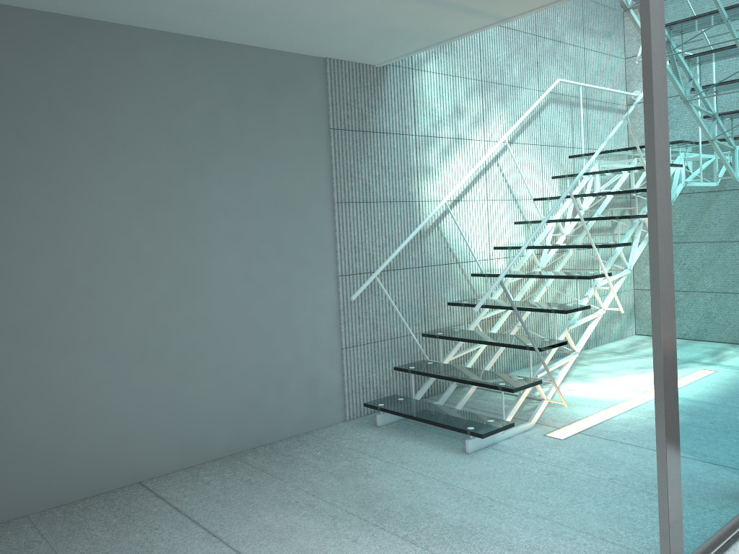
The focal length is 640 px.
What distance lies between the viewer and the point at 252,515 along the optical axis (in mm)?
2415

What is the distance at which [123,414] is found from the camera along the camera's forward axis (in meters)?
2.77

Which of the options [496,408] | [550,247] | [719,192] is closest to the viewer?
[719,192]

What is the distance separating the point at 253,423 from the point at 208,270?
0.80m

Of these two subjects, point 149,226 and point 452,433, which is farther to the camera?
point 452,433

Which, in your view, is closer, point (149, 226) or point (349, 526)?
point (349, 526)

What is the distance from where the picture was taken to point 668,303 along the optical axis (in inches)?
69.7

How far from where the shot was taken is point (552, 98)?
15.9 ft

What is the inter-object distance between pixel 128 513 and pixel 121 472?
315 millimetres

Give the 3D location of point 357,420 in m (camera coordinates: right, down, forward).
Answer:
(-0.07, 0.92, 3.56)

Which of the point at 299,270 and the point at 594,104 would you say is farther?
the point at 594,104

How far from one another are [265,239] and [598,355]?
9.63 ft

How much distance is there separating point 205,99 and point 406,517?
204 centimetres

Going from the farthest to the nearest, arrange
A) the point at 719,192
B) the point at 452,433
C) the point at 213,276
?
the point at 452,433 → the point at 213,276 → the point at 719,192

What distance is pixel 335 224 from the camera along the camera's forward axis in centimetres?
351

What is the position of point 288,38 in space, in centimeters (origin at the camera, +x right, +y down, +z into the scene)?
(-39, -105, 311)

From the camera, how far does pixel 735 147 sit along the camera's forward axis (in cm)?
212

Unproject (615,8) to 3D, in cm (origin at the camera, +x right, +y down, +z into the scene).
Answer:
(211, -212, 549)

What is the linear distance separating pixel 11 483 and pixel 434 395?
92.1 inches

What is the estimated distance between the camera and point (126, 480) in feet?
9.11

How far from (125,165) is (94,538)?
4.89ft

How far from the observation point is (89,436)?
8.79ft

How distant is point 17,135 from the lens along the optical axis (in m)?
2.51
